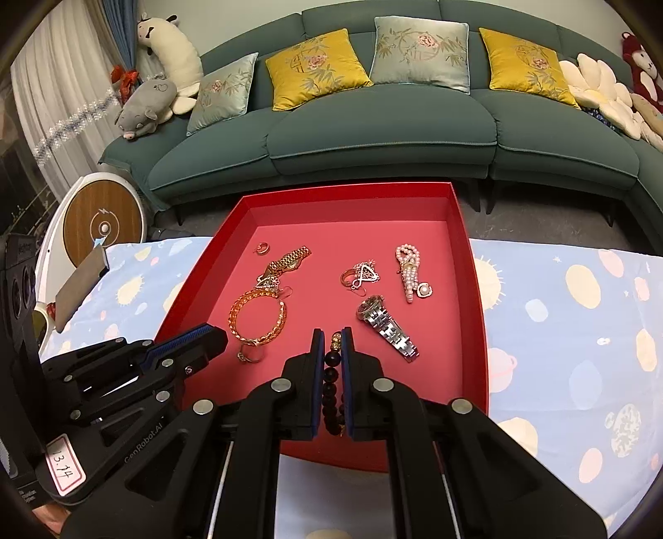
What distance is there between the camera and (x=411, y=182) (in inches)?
9.11

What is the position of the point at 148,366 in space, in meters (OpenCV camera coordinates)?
(-0.105, 0.056, 0.110)

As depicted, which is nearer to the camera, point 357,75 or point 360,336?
point 360,336

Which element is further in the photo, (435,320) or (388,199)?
(388,199)

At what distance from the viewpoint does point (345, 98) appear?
74.4 cm

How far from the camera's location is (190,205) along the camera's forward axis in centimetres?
133.5

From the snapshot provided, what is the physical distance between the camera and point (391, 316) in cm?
18.4

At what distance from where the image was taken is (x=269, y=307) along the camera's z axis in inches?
9.08

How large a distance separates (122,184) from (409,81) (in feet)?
4.374

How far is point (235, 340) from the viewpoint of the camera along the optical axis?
213 mm

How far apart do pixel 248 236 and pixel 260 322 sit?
126 millimetres

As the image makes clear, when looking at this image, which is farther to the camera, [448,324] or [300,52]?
[300,52]

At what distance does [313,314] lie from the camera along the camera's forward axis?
217 millimetres

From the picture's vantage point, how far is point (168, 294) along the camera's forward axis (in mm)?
278

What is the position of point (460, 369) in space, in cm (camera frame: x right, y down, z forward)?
(9.2, 7.1, 15.5)

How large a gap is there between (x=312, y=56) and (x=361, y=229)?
1.016m

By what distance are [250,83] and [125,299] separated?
3.769 feet

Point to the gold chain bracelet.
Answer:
(257,316)

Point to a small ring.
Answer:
(249, 355)
